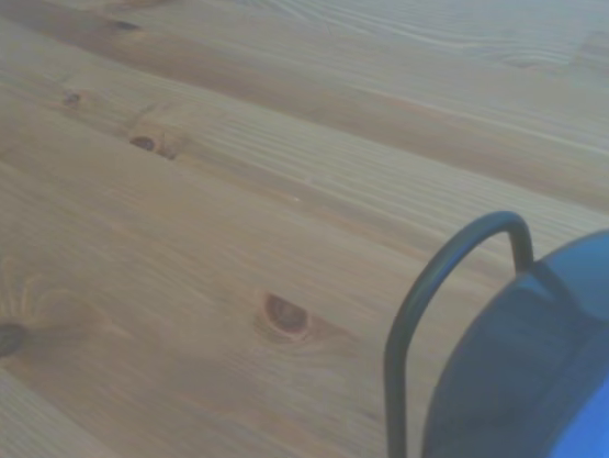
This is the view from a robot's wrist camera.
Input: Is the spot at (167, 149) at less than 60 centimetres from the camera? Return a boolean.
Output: true
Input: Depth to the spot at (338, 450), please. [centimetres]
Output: 25.3 centimetres
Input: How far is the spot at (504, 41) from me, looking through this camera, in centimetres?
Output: 39.0 centimetres
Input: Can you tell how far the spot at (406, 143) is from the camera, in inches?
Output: 13.9 inches
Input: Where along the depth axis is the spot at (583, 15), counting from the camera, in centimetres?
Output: 39.0 centimetres
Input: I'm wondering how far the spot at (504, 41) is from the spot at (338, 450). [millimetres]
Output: 257 millimetres
